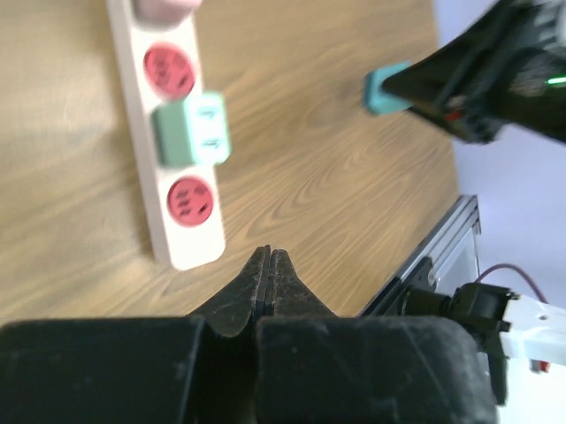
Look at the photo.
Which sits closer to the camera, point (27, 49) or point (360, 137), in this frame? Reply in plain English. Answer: Looks like point (27, 49).
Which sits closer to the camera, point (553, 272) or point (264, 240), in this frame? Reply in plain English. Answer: Looks like point (264, 240).
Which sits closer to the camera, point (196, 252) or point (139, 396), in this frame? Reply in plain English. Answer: Looks like point (139, 396).
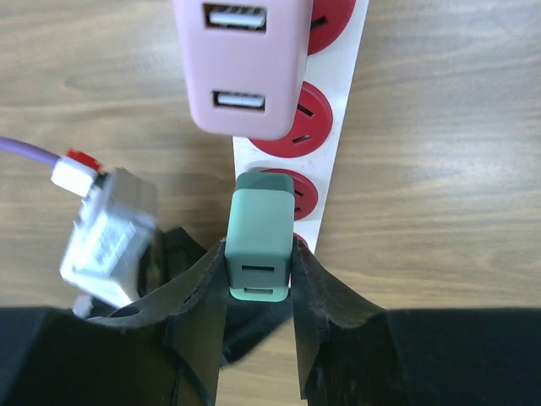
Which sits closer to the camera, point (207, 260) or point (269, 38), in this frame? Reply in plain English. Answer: Looks like point (269, 38).
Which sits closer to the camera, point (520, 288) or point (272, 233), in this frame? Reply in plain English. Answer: Looks like point (272, 233).
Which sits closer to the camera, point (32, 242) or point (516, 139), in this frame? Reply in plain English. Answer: Looks like point (516, 139).
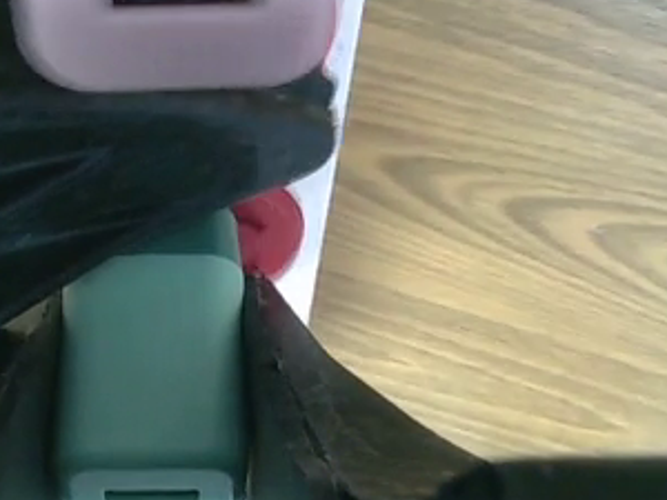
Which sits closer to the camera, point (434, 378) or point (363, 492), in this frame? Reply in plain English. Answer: Looks like point (363, 492).
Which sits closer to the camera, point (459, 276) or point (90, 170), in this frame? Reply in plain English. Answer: Looks like point (90, 170).
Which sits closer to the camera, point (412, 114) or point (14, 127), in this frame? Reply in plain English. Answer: Looks like point (14, 127).
